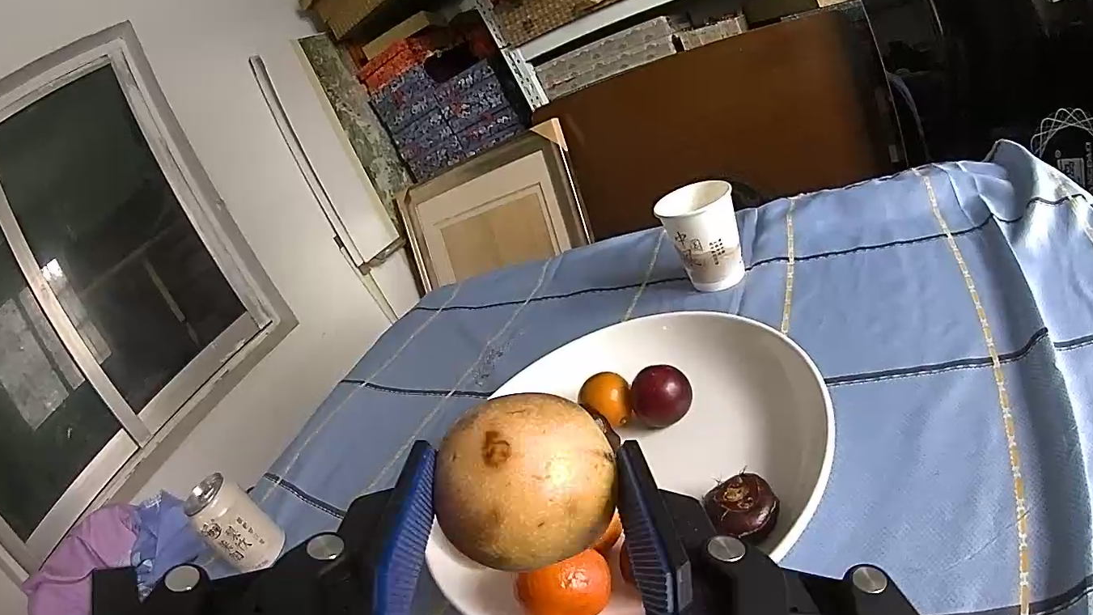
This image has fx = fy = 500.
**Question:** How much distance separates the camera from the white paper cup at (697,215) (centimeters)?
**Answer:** It's roughly 38.6 centimeters from the lens.

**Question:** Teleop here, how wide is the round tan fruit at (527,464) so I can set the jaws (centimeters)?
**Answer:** Somewhere near 4.1 centimeters.

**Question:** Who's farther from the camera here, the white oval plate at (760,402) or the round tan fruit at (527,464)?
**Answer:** The white oval plate.

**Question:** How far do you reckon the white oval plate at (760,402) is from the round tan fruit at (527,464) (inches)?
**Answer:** 9.1 inches or so.

